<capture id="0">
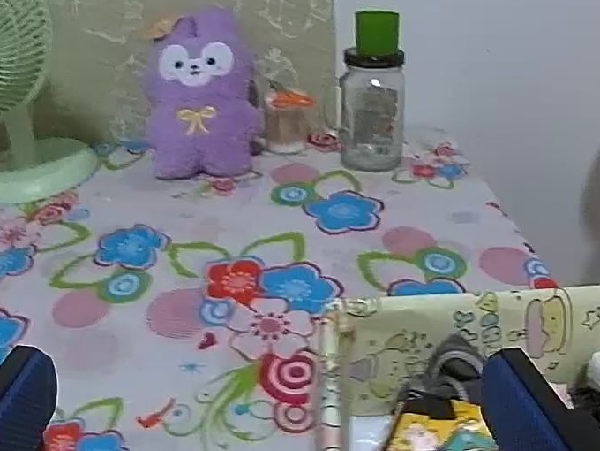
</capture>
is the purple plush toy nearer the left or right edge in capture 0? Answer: Left
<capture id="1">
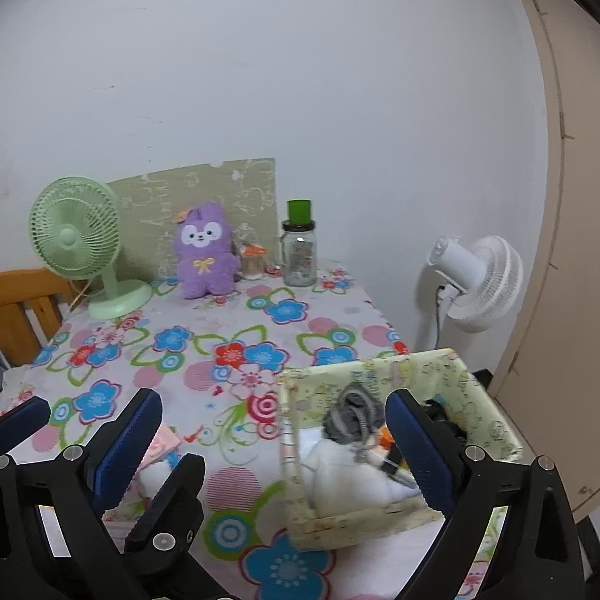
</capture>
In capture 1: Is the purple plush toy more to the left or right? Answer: Left
